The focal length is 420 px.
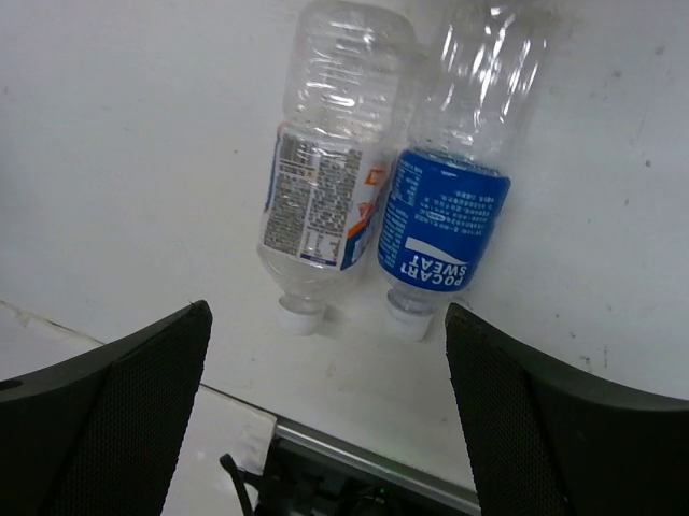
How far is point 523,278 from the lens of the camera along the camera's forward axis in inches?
10.83

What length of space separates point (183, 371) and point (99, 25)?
324mm

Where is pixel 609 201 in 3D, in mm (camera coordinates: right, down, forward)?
(159, -38, 251)

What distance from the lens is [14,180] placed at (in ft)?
1.245

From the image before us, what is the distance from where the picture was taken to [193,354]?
0.430 feet

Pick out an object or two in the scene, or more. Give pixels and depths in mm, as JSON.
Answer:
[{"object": "pale label", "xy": [323, 194], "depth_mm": 234}, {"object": "blue label", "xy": [447, 231], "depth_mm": 222}, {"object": "metal rail", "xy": [377, 468], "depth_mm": 337}]

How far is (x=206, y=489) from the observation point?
0.392 m

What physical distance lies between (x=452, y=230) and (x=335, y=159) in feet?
0.240

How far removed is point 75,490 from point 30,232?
1.320 feet

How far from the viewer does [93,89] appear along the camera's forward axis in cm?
33.5

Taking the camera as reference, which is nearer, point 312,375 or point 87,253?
point 312,375

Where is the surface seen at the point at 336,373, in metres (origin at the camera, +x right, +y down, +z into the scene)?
(-0.007, 0.085, 0.330)

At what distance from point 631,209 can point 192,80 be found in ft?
1.010

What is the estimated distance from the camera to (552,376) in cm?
8.3

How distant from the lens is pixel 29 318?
0.410 m

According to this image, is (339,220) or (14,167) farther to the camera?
(14,167)

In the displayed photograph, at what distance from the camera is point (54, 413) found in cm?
6.9

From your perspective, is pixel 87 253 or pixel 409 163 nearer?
pixel 409 163
